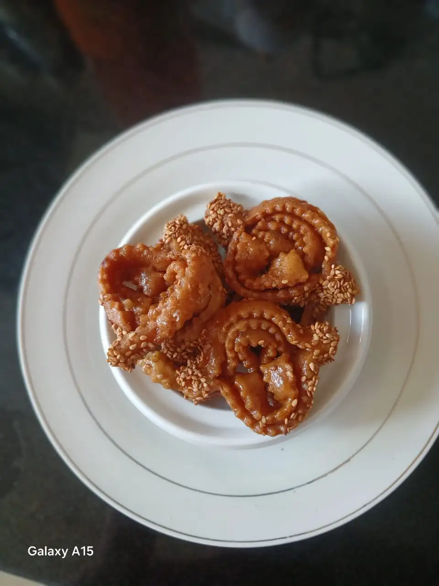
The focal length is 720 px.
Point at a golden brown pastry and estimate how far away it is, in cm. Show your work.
Position in the image: (261, 364)
Edges: (190, 359), (317, 372)
Size in pixels = √((317 - 190)² + (372 - 359)²) = 128 px
Physical size ≈ 7.5 cm
Depth = focal length · physical size / size in pixels = 720 · 7.5 / 128 = 42.2 cm
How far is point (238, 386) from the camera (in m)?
0.422
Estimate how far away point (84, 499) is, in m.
0.539
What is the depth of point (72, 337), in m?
0.513
